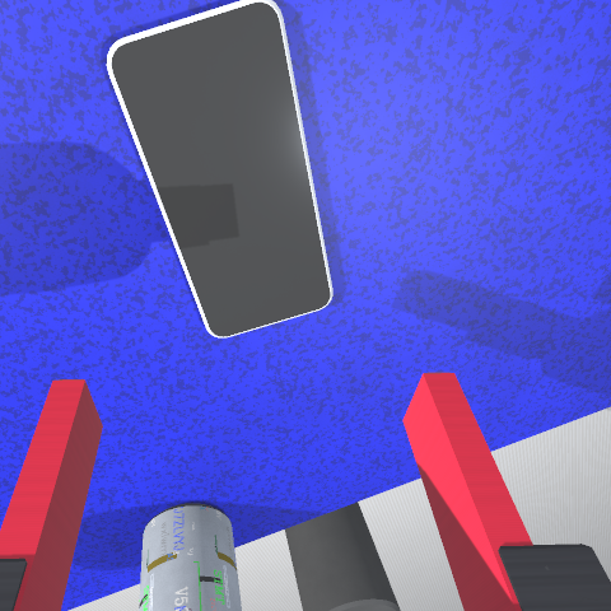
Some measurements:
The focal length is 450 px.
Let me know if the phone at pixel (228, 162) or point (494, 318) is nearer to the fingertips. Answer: phone at pixel (228, 162)
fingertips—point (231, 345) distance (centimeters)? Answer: 13.0
